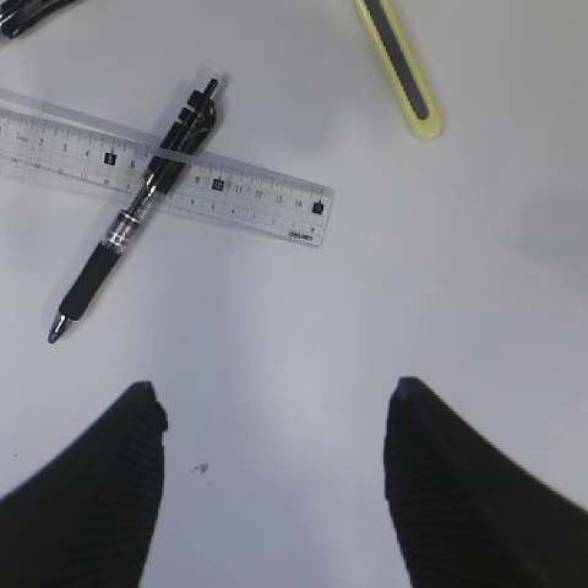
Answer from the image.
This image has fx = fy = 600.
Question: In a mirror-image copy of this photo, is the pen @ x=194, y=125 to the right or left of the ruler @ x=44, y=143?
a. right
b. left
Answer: b.

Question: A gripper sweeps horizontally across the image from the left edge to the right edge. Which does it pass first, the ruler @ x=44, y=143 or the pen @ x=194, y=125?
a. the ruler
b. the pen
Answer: a.

